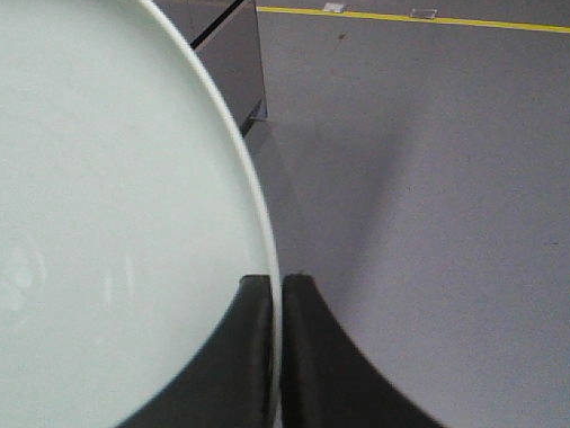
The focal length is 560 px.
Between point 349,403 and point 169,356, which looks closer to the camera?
point 349,403

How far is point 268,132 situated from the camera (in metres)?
2.016

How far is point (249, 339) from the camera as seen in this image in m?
0.090

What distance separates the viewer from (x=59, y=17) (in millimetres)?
140

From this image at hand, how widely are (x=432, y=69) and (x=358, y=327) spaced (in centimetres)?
130.9

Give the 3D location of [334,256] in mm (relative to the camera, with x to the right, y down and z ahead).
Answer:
(134, 116, 1544)

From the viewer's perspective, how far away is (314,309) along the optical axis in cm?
10.1

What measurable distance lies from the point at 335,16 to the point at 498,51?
82.3cm

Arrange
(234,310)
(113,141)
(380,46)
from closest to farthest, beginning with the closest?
(234,310)
(113,141)
(380,46)

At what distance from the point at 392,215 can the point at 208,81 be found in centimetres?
155.6

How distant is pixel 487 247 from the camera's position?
1.525 meters

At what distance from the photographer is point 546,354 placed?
128.0 centimetres

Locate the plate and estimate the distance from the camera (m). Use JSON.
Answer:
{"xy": [67, 206], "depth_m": 0.146}

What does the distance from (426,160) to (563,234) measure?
0.469m

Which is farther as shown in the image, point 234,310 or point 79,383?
point 79,383

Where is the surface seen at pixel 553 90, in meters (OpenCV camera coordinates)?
(0.993, -0.458, 2.060)

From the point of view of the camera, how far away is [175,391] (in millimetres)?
77

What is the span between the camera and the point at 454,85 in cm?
215.2
